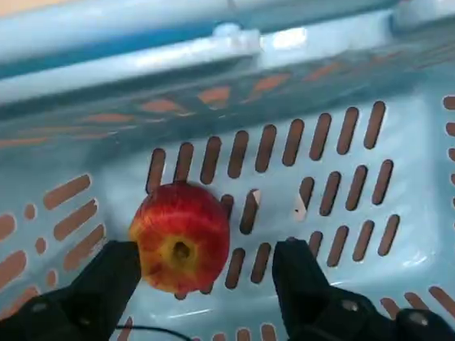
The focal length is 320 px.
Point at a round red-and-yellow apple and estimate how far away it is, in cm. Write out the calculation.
Location: (179, 238)
Endpoints: (173, 183), (187, 292)
Size in pixels = sqrt((187 - 173)^2 + (292 - 183)^2) = 110 px
Real size ≈ 7.2 cm
Depth = focal length * real size / size in pixels = 320 * 7.2 / 110 = 20.9 cm
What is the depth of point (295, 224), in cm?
25.5
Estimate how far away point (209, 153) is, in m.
0.244
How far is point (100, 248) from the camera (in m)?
0.225
